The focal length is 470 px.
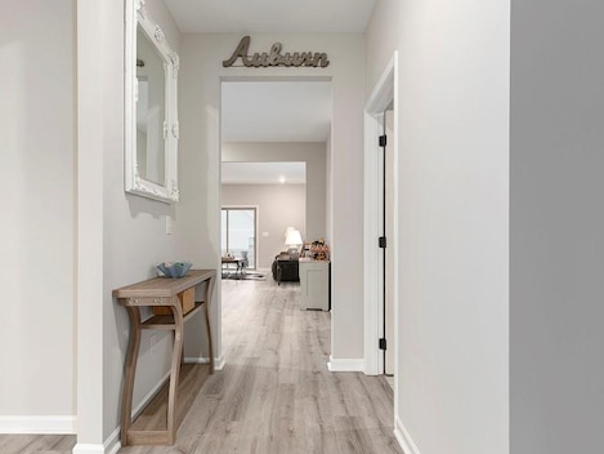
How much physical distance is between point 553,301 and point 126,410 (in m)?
2.01

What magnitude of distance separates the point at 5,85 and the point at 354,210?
2.47 m

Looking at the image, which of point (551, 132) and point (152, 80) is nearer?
point (551, 132)

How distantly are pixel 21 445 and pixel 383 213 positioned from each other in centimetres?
275

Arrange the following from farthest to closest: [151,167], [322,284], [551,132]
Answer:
[322,284] > [151,167] > [551,132]

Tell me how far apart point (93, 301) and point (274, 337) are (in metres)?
2.98

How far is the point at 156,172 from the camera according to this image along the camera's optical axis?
9.76 ft

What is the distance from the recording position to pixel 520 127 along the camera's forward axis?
4.04 feet

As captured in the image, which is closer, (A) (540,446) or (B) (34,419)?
(A) (540,446)

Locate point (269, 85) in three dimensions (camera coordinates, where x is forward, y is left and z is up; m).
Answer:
(5.33, 0.37, 1.60)

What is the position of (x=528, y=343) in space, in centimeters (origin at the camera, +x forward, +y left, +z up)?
(124, -57, -29)

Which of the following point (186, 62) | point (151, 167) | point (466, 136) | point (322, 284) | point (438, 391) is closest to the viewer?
point (466, 136)

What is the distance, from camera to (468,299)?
1.53 metres

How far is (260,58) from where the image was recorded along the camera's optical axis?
372 cm

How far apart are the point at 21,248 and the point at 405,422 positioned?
2.17 metres

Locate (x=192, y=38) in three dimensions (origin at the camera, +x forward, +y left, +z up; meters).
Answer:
(3.75, 0.89, 1.53)

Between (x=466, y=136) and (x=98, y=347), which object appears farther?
(x=98, y=347)

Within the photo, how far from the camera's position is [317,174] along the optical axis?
8613mm

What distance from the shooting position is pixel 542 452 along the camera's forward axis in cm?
125

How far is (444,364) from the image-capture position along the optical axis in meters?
1.77

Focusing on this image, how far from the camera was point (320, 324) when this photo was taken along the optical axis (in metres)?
5.71

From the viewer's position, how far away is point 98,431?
2.11 m

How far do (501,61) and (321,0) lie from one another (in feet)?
7.57
